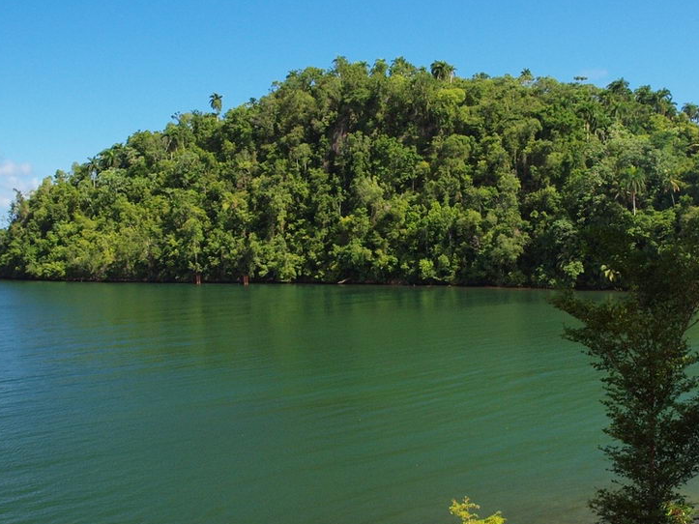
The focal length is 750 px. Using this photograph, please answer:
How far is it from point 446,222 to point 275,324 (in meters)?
26.8

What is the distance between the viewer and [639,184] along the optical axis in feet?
168

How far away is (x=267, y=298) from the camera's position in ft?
183

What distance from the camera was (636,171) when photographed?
2046 inches

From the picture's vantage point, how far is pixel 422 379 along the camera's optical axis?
76.9 ft

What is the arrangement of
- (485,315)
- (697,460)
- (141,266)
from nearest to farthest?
1. (697,460)
2. (485,315)
3. (141,266)

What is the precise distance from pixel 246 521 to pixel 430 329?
2264cm

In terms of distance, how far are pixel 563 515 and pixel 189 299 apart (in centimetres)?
4674

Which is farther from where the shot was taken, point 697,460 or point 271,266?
point 271,266

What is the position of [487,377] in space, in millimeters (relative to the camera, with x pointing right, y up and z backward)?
(4366, -3645, -23159)

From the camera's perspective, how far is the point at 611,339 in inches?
297

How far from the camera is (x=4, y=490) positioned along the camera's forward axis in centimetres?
1484

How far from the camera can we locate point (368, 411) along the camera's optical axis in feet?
65.3

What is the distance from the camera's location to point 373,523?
40.7 feet

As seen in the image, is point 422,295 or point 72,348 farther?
point 422,295

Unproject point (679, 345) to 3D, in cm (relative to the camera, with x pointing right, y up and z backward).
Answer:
(339, -86, -734)

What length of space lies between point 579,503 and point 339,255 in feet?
186

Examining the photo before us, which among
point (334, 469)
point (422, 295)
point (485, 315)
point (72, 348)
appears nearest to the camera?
point (334, 469)

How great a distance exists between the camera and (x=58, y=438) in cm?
1841

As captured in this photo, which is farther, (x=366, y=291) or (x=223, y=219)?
(x=223, y=219)

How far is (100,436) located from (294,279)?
54572 millimetres

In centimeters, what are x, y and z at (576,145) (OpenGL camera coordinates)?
(1929, 991, -6178)

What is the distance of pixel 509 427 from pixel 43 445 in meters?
10.7
